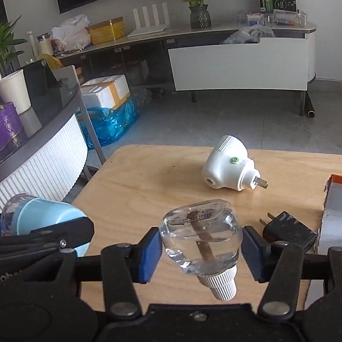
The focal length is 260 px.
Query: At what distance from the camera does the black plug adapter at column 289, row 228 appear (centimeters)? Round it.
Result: 23 cm.
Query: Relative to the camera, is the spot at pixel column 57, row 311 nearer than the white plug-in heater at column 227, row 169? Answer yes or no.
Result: yes
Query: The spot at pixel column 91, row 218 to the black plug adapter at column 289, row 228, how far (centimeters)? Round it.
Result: They're about 24 cm apart.
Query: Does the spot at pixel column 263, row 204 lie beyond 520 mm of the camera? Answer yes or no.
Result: no
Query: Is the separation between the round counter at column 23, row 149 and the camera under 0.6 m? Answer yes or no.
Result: yes
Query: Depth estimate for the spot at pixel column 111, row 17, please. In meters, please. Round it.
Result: Its depth is about 1.42 m.
